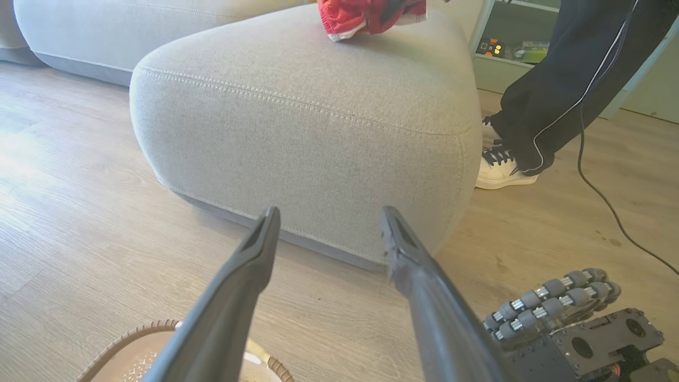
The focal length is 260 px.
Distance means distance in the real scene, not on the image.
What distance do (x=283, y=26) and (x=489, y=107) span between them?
1187 millimetres

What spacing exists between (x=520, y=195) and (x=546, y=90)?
315 mm

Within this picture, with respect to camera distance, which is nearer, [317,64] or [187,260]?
[317,64]

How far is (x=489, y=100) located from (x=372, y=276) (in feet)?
4.190

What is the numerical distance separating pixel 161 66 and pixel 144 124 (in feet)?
0.333

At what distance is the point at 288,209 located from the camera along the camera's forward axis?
0.416 metres

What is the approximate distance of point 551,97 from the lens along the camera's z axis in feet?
2.017

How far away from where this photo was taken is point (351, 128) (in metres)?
0.315

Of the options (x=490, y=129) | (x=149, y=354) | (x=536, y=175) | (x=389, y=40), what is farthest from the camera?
(x=490, y=129)

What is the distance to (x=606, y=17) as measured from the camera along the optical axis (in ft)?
1.527

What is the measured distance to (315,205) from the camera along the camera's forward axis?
1.262 feet

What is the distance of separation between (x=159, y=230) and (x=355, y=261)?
43.5 centimetres

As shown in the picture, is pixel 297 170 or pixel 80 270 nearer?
pixel 297 170

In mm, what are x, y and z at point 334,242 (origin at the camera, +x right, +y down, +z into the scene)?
(-5, 97, 428)

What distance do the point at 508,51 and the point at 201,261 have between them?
1702mm

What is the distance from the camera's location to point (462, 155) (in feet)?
1.040

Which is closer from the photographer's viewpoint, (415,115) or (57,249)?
(415,115)

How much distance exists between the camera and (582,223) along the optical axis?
0.714 metres

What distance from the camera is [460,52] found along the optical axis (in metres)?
0.520

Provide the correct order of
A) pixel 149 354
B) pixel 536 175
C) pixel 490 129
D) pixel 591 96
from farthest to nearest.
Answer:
pixel 490 129, pixel 536 175, pixel 591 96, pixel 149 354

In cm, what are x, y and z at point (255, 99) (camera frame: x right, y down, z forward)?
(-10.8, -11.0, 34.1)

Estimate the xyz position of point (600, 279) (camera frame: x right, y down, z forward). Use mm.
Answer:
(356, 131, 335)

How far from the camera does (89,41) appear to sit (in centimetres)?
85.6
